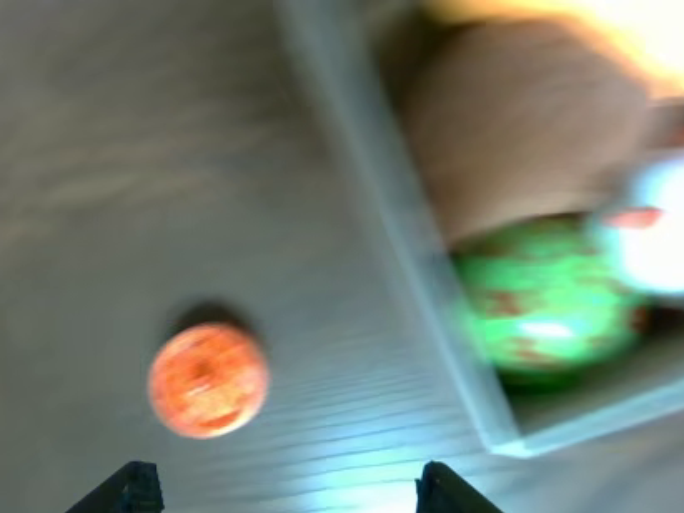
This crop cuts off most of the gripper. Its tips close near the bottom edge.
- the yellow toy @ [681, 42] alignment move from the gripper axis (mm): right 146, up 71
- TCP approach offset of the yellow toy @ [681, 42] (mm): 144
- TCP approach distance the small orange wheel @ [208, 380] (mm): 138
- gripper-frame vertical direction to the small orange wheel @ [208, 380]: down
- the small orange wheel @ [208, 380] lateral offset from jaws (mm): left 31
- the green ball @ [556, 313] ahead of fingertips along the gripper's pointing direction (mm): 90
